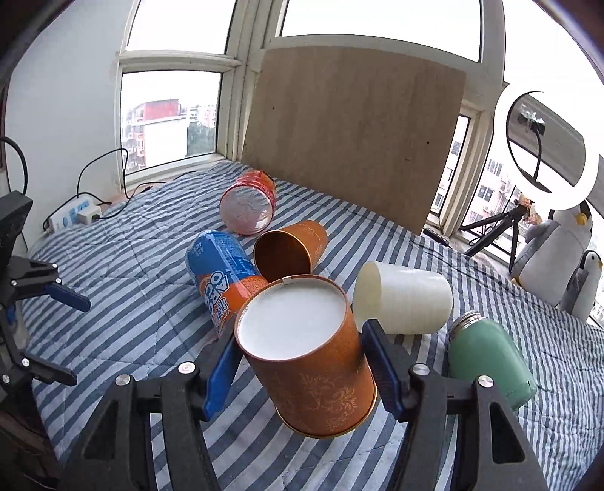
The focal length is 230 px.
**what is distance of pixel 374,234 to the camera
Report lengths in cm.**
41.3 cm

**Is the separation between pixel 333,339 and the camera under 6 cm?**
no

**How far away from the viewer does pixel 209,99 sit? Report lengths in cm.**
61.2 cm

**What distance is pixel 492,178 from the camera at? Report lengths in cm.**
41.0 cm

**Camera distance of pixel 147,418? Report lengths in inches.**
2.1 in

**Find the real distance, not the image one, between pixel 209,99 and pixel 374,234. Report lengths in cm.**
70.8 cm

